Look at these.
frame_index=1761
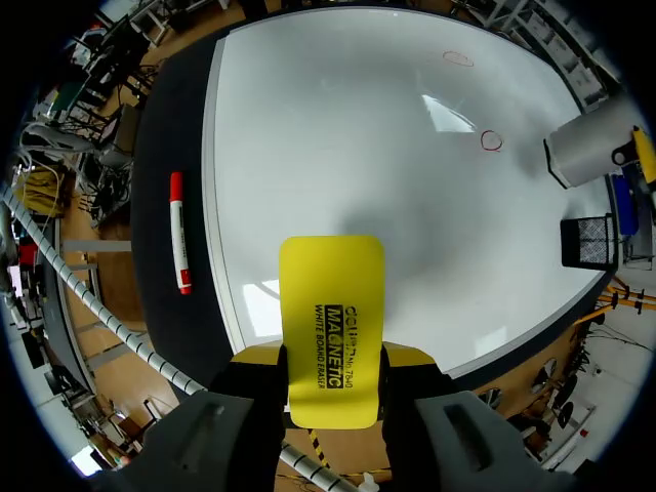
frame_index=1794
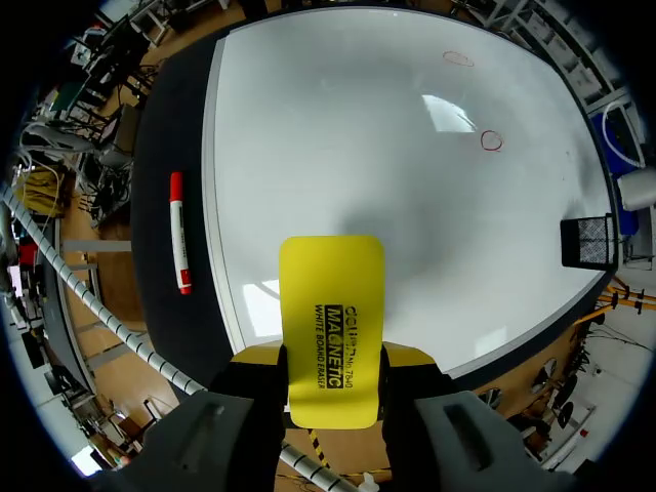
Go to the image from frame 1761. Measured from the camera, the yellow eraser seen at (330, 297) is 9.4 centimeters away.
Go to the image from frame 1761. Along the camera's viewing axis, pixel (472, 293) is 19.3 centimeters out.
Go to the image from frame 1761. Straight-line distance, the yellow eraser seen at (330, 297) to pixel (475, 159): 22.6 centimeters.
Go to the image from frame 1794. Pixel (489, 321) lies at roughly 19.3 centimeters from the camera.
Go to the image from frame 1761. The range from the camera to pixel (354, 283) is 9.5 centimeters.
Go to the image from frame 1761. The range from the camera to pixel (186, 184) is 20.4 centimeters.
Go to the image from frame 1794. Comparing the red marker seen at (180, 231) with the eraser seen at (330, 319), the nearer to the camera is the eraser.
